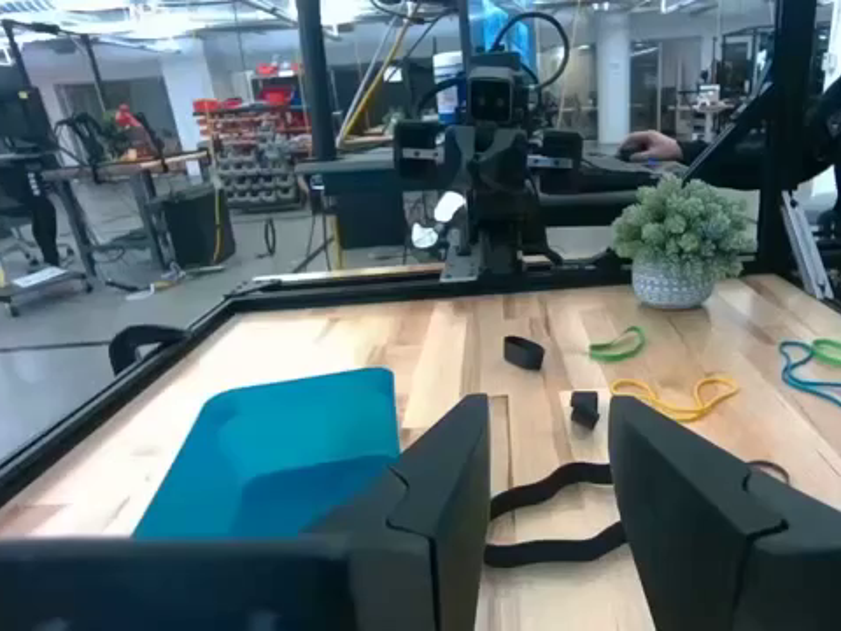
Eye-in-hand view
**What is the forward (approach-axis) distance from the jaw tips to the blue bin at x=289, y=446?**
205 mm.

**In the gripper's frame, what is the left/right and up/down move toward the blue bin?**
140 mm left / 136 mm down.

